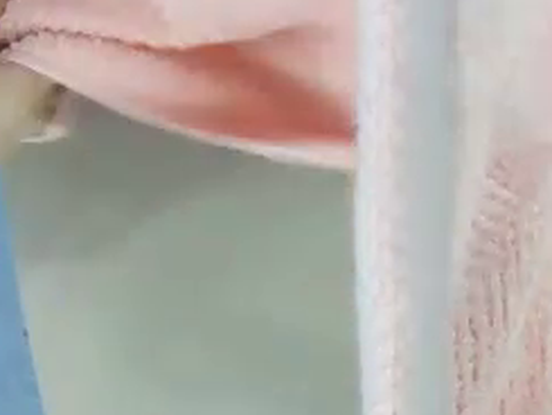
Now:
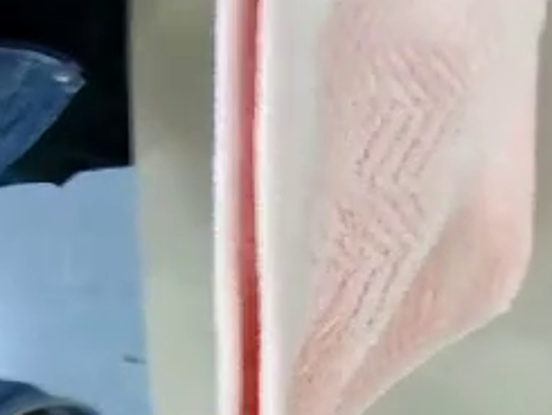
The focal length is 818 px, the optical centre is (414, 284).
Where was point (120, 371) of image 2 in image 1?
[22, 346]
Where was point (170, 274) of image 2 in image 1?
[48, 275]
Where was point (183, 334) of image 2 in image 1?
[71, 341]
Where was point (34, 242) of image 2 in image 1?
out of view
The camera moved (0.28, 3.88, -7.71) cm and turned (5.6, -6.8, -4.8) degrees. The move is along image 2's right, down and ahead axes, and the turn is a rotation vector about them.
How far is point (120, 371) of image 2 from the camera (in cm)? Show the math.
In image 1: (22, 346)
Lens distortion: too large to triangulate
Estimated depth ~ 182.4 cm
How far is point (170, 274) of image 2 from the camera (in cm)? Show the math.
In image 1: (48, 275)
Lens distortion: too large to triangulate
Estimated depth ~ 66.1 cm
